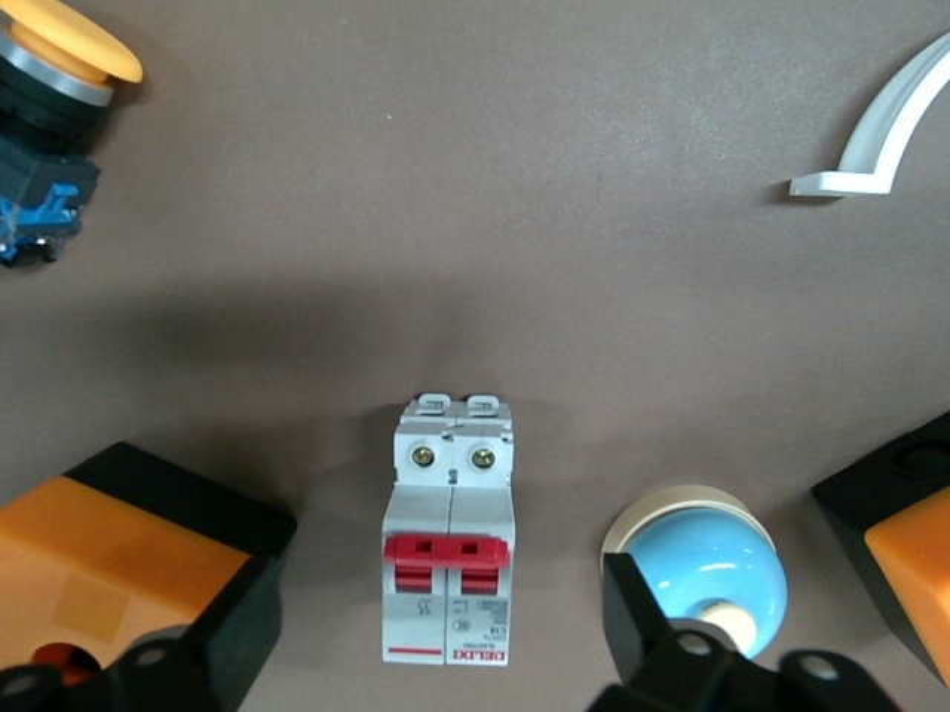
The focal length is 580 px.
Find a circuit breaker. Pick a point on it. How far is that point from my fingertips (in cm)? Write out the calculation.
Where the fingertips would meet: at (440, 567), depth ≈ 16.4 cm
Circuit breaker: at (451, 530), depth ≈ 15.2 cm
Forward = object depth − fingertip depth = 15.2 − 16.4 = -1.2 cm
Right of the fingertips ≈ 0.4 cm
Down from the fingertips ≈ -1.4 cm
Distance = √(forward² + right² + down²) = √((-1.2)² + 0.4² + (-1.4)²) = 1.9 cm
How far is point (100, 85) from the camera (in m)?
0.17
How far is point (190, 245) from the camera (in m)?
0.20
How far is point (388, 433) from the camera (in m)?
0.21
